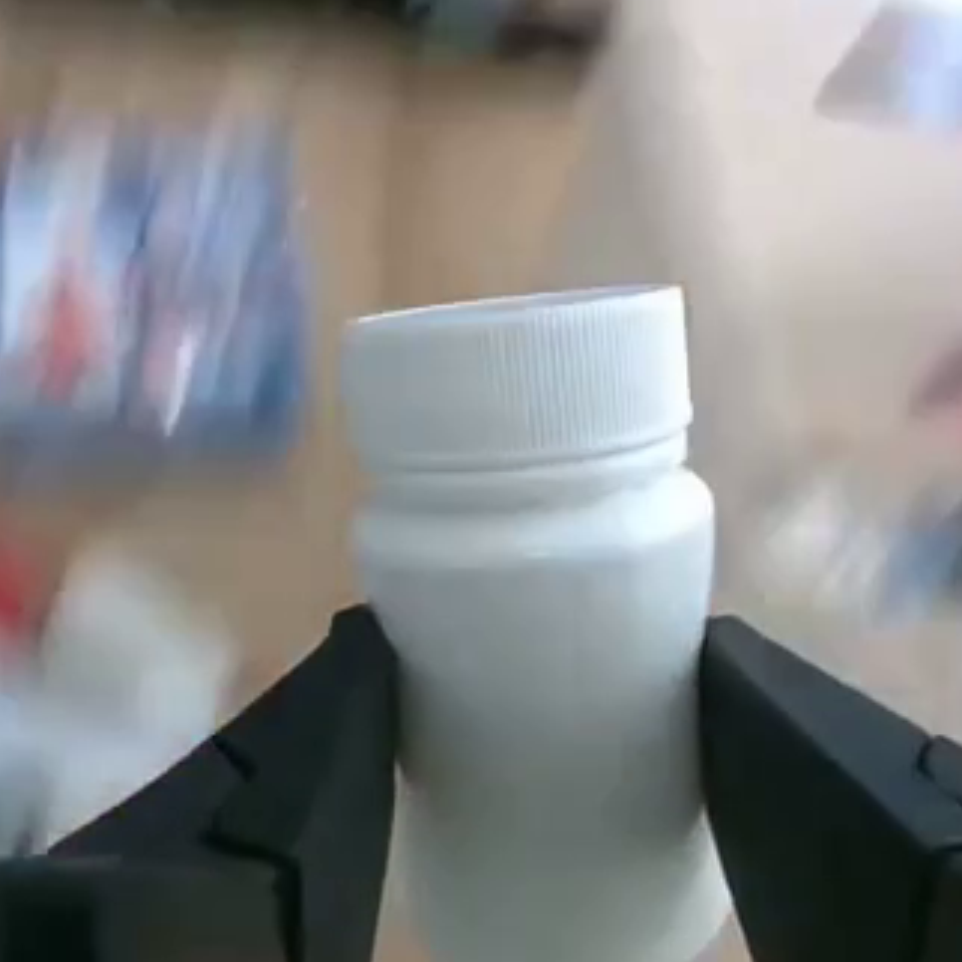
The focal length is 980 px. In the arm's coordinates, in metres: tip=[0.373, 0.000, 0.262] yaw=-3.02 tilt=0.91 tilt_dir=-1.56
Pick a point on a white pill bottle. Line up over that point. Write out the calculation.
White pill bottle: at (527, 616)
Where the gripper would land: (567, 673)
Offset right in the picture ≈ -0.008 m
Offset up in the picture ≈ -0.002 m
Picture right, in the arm's axes = (cos(yaw), sin(yaw)) = (cos(-3.02), sin(-3.02)) = (-0.993, -0.121)
Picture up, in the arm's axes = (-sin(yaw), cos(yaw)) = (0.121, -0.993)
Move = offset right * picture right + offset up * picture up = -0.008 * (-0.993, -0.121) + (-0.002) * (0.121, -0.993) = (0.008, 0.003) m
Goal = tip + move = (0.373, 0.000) + (0.008, 0.003) = (0.381, 0.003) m
Length of the move = sqrt(0.008^2 + 0.003^2) = 0.009 m
Lined up to begin with (within 0.02 m)? 0.009 < 0.02, so yes
